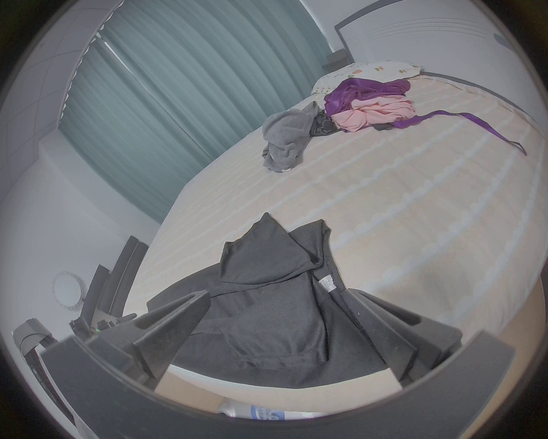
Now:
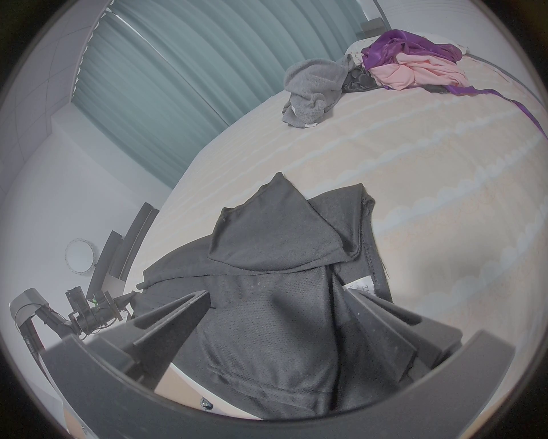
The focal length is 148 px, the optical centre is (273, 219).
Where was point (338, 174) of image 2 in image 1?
[307, 212]
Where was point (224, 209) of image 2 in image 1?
[227, 243]
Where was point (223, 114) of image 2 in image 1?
[205, 148]
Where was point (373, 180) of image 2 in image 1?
[330, 215]
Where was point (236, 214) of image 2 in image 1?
[236, 246]
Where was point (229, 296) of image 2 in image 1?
[241, 305]
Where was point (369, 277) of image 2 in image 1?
[329, 275]
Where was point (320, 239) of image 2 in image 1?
[298, 257]
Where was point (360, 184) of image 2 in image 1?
[321, 219]
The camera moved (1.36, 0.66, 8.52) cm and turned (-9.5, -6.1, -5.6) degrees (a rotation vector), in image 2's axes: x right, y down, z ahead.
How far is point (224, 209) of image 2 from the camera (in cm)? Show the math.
Same point in image 1: (227, 243)
Lens distortion: small
With the camera's turn undone = (227, 243) rotated by (9.5, 6.1, 5.6) degrees = (243, 214)
Shift in x = 243 - 224 = 19 px
Pixels from centre = 243 - 273 = -30 px
Depth = (focal length · move right - pixels from centre · move ahead) / shift = (148 · 1.36 - (-30) · 8.52) / 19 = (201.28 - (-255.6)) / 19 = 456.88 / 19 = 24.0 cm
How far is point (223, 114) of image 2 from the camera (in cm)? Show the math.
Same point in image 1: (205, 148)
Lens distortion: too large to triangulate
Depth by eye ≈ 131.5 cm
